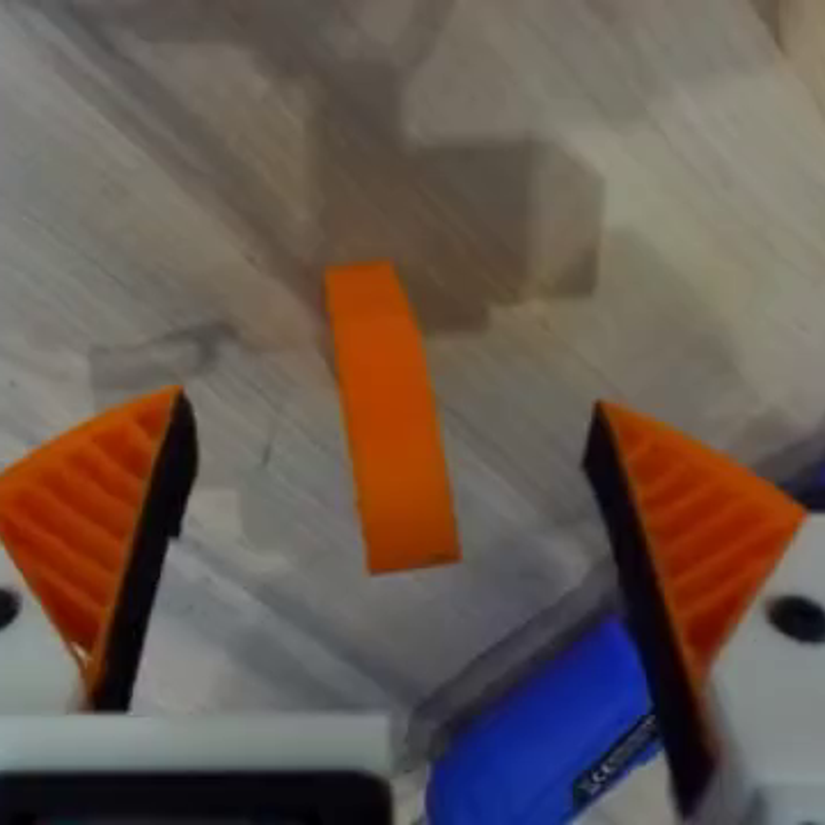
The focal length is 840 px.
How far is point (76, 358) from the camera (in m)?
0.24
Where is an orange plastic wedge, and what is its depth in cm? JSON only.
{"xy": [399, 468], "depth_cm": 17.3}
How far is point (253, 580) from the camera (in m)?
0.28
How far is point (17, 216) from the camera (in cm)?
22.4
